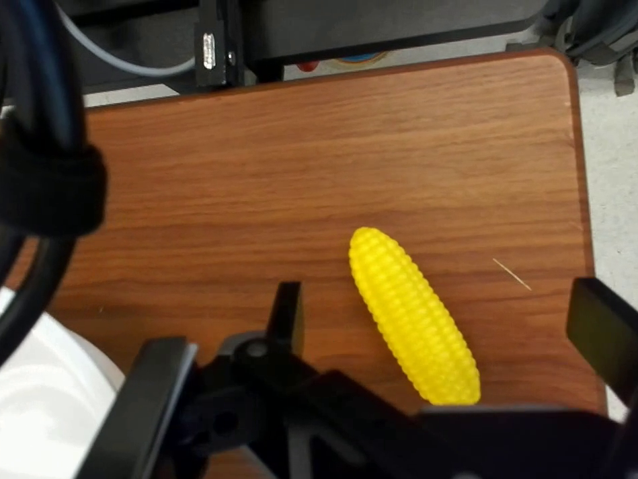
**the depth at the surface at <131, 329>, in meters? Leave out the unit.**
0.267

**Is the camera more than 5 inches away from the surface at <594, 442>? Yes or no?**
no

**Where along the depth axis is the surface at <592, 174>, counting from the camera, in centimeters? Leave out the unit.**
88.0

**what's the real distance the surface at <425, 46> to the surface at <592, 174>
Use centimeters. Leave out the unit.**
73.6

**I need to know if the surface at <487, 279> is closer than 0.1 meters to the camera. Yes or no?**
no

